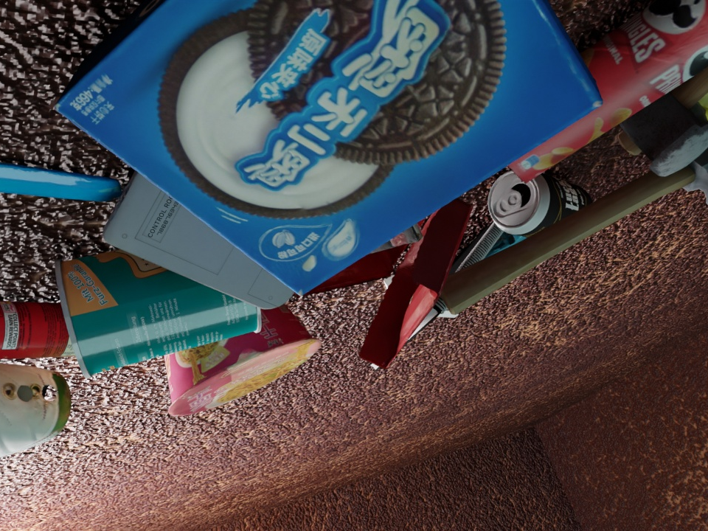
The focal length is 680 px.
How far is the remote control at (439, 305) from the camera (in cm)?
89.9
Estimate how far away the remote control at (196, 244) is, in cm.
51.7
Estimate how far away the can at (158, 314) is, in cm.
57.6
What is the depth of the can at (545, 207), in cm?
74.8
